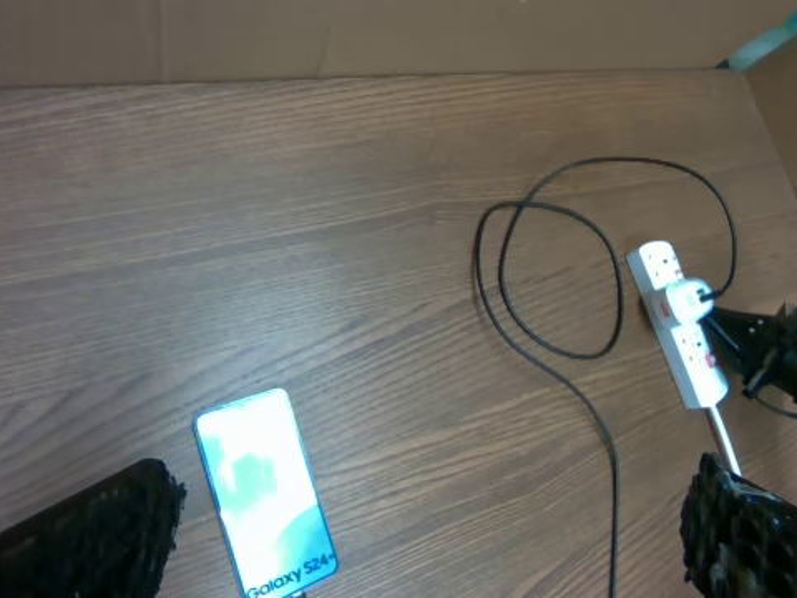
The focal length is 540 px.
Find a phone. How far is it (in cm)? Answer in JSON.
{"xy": [279, 542], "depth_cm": 43.0}
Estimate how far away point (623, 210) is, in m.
0.706
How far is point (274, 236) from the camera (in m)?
0.502
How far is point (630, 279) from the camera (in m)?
0.678
